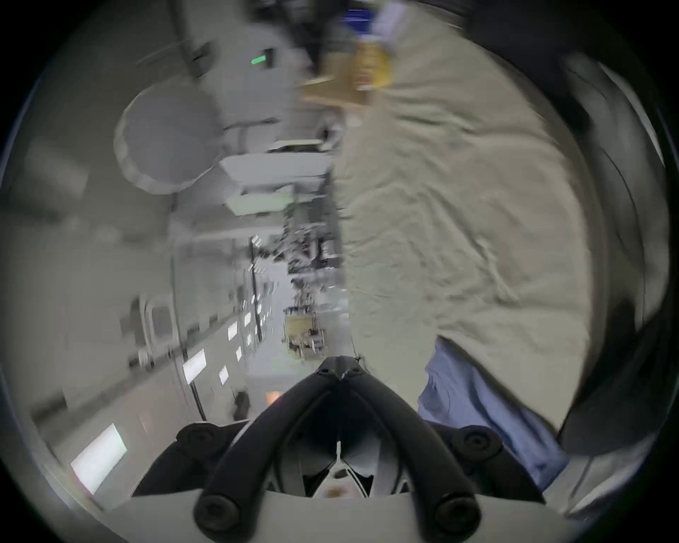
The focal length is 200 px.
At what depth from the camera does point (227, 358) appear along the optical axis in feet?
21.590

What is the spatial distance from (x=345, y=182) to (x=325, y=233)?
3462 millimetres

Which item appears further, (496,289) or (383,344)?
(383,344)

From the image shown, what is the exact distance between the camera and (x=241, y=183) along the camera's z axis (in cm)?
341.8

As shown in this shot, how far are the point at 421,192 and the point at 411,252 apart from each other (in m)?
0.162

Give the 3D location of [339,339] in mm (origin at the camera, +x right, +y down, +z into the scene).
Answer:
(-4, 1487, 4275)

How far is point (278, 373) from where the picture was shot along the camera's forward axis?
21.370 feet

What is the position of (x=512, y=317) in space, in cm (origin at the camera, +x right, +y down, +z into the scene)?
(26.8, 7.0, 23.0)

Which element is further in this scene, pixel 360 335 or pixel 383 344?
pixel 360 335

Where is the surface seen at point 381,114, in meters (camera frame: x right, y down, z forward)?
(0.140, -0.524, 0.522)

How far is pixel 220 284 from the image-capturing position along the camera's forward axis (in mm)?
7102

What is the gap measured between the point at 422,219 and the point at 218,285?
8317 mm

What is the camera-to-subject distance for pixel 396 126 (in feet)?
1.529

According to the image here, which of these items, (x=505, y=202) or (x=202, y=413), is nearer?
(x=505, y=202)

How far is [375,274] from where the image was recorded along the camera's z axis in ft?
2.540

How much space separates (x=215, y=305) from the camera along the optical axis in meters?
6.990

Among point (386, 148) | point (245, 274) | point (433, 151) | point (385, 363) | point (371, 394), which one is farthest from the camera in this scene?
point (245, 274)

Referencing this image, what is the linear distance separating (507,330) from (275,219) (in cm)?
621.3

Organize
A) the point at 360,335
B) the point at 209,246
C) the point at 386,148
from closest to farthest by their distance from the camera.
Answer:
1. the point at 386,148
2. the point at 360,335
3. the point at 209,246

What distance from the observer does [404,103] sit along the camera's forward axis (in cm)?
39.6

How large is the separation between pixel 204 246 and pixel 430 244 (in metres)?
7.916

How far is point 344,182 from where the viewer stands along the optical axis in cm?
102.9

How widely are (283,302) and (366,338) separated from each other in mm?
7143
